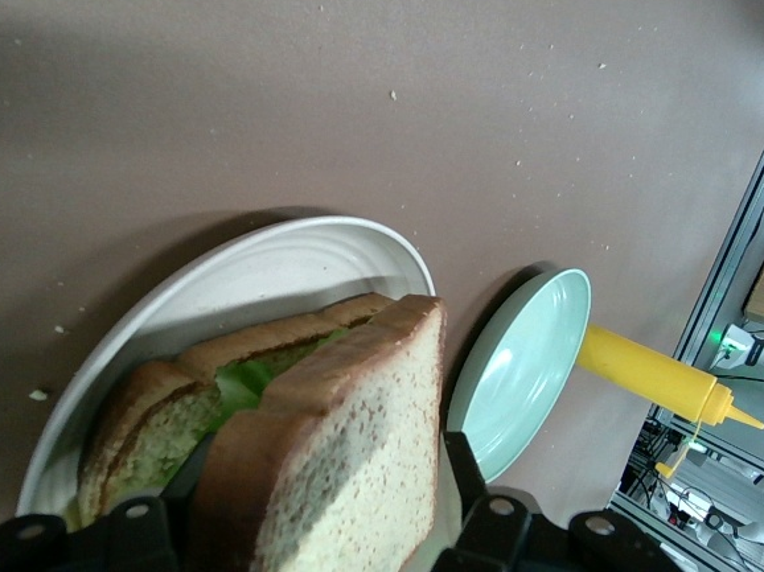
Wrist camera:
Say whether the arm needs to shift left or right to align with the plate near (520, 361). right
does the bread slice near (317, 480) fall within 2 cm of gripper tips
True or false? False
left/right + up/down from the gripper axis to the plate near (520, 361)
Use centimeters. 14.8 right; 5.5 down
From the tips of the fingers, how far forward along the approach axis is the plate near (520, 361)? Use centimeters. 29.5
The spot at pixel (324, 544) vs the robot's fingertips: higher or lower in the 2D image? Lower
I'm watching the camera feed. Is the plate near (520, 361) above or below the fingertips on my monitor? Above
